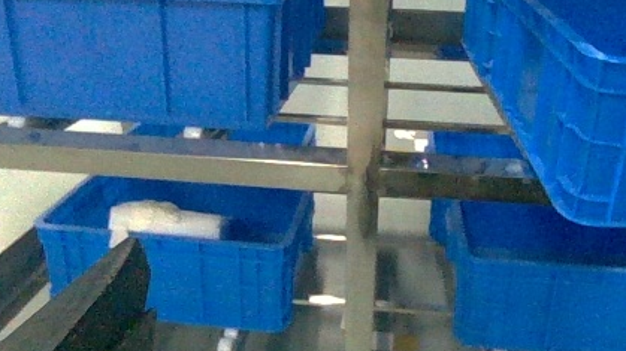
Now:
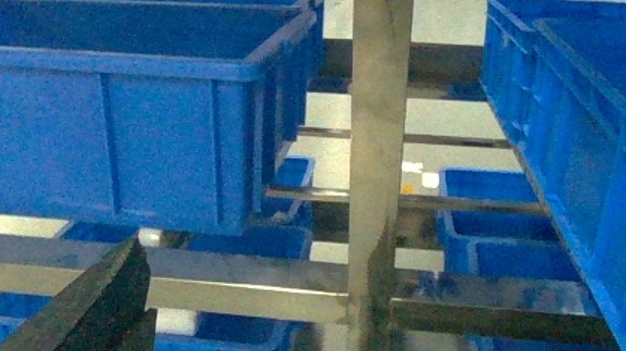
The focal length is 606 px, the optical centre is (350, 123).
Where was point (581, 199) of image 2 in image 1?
[527, 99]
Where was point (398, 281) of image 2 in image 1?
[387, 157]
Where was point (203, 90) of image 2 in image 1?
[237, 12]
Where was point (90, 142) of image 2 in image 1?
[149, 56]
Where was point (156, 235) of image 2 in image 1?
[197, 132]
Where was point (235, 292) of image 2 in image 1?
[261, 167]
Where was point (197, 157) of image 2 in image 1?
[232, 67]
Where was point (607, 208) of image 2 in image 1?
[540, 95]
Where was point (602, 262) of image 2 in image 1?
[537, 136]
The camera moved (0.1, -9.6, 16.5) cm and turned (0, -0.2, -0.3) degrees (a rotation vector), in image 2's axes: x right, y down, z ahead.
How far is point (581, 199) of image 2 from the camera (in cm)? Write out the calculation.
Match in image 1: (527, 99)
Lens distortion: small
With the camera's turn undone = (527, 99) rotated by (0, 0.2, 0.3) degrees = (529, 100)
Shift in y = 100 − 199 = -99 px
Pixels from centre = 100 − 123 = -23 px
Depth = (focal length × move down − pixels from centre × move ahead) ÷ shift = (606 × (-9.6) − (-23) × 16.5) ÷ (-99) = (-5817.6 − (-379.5)) ÷ (-99) = -5438.1 ÷ (-99) = 54.9 cm
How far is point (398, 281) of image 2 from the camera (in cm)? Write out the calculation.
Match in image 1: (387, 157)
Lens distortion: small
With the camera's turn undone = (387, 157) rotated by (0, 0.2, 0.3) degrees = (389, 157)
Shift in y = 157 − 281 = -124 px
Pixels from centre = 157 − 123 = 34 px
Depth = (focal length × move down − pixels from centre × move ahead) ÷ shift = (606 × (-9.6) − 34 × 16.5) ÷ (-124) = (-5817.6 − 561) ÷ (-124) = -6378.6 ÷ (-124) = 51.4 cm
